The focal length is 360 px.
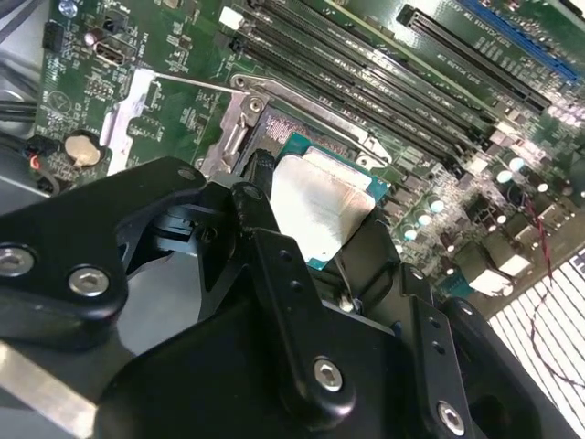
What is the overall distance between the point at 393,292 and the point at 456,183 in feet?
0.462

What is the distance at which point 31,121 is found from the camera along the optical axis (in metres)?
0.219

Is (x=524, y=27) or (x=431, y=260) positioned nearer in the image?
(x=524, y=27)

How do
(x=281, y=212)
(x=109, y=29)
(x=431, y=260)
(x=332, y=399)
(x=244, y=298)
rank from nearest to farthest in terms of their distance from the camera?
1. (x=332, y=399)
2. (x=244, y=298)
3. (x=281, y=212)
4. (x=109, y=29)
5. (x=431, y=260)

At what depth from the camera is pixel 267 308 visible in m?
0.072

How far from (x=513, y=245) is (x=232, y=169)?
0.182m

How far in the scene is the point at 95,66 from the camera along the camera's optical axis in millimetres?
190

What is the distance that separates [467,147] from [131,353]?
19.7 cm

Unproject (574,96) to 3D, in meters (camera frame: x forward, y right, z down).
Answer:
(0.192, 0.152, -0.065)

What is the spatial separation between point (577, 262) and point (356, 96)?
6.22 inches

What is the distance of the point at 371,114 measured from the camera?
199 mm

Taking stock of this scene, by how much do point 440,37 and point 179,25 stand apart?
0.418 feet

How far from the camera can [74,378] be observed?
0.179 feet

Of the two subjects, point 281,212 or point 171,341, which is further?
point 281,212

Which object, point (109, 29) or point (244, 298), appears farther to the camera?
point (109, 29)

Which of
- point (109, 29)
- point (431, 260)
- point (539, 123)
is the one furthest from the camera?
point (431, 260)

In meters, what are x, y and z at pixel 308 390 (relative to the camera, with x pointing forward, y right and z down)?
(0.057, 0.003, 0.028)

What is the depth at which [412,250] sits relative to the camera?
25.7 centimetres

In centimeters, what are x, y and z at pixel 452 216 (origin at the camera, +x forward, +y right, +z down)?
(23.9, 10.7, -0.1)

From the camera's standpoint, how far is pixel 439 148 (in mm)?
211

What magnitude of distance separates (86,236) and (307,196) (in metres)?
0.086

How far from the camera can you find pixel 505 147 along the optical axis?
209 mm

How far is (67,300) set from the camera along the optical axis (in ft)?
0.183
